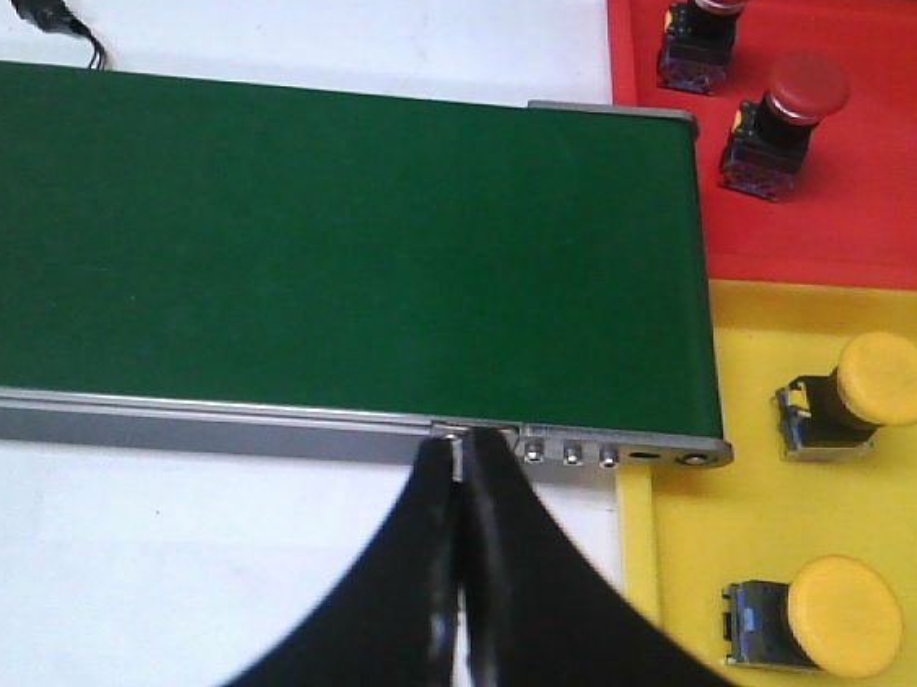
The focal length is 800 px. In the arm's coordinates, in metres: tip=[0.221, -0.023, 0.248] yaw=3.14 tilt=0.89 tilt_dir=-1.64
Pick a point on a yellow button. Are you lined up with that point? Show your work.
Yellow button: pixel (844, 612)
Spot straight below the gripper: (429, 656)
Gap right in the image ≈ 0.133 m
Gap up in the image ≈ 0.005 m
Image right, in the arm's axes = (cos(yaw), sin(yaw)) = (cos(3.14), sin(3.14)) = (-1.000, 0.002)
Image up, in the arm's axes = (-sin(yaw), cos(yaw)) = (-0.002, -1.000)
Move = gap right × image right + gap up × image up = 0.133 × (-1.000, 0.002) + 0.005 × (-0.002, -1.000) = (-0.133, -0.005) m
Goal = tip + move = (0.221, -0.023) + (-0.133, -0.005) = (0.088, -0.028) m
Distance to move = √((-0.133)² + (-0.005)²) = 0.133 m
Lined up (within 0.02 m)? 0.133 ≥ 0.02, so no
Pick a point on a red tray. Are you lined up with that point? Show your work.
Red tray: pixel (883, 214)
Spot straight below the gripper: (429, 656)
Gap right in the image ≈ 0.241 m
Gap up in the image ≈ 0.211 m
Image right, in the arm's axes = (cos(yaw), sin(yaw)) = (cos(3.14), sin(3.14)) = (-1.000, 0.002)
Image up, in the arm's axes = (-sin(yaw), cos(yaw)) = (-0.002, -1.000)
Move = gap right × image right + gap up × image up = 0.241 × (-1.000, 0.002) + 0.211 × (-0.002, -1.000) = (-0.241, -0.211) m
Goal = tip + move = (0.221, -0.023) + (-0.241, -0.211) = (-0.020, -0.234) m
Distance to move = √((-0.241)² + (-0.211)²) = 0.320 m
Lined up (within 0.02 m)? 0.320 ≥ 0.02, so no
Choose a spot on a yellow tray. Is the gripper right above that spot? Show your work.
Yellow tray: pixel (898, 508)
Spot straight below the gripper: (429, 656)
Gap right in the image ≈ 0.207 m
Gap up in the image ≈ 0.057 m
Image right, in the arm's axes = (cos(yaw), sin(yaw)) = (cos(3.14), sin(3.14)) = (-1.000, 0.002)
Image up, in the arm's axes = (-sin(yaw), cos(yaw)) = (-0.002, -1.000)
Move = gap right × image right + gap up × image up = 0.207 × (-1.000, 0.002) + 0.057 × (-0.002, -1.000) = (-0.207, -0.057) m
Goal = tip + move = (0.221, -0.023) + (-0.207, -0.057) = (0.014, -0.080) m
Distance to move = √((-0.207)² + (-0.057)²) = 0.215 m
Lined up (within 0.02 m)? 0.215 ≥ 0.02, so no
